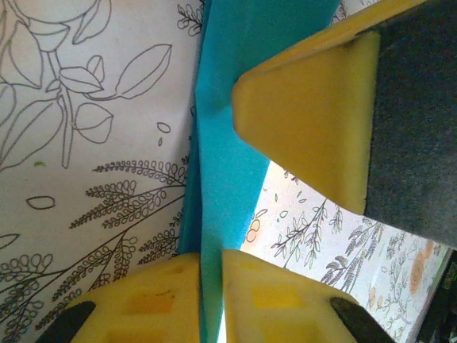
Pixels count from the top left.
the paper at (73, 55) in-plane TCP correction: Left 3 centimetres and up 6 centimetres
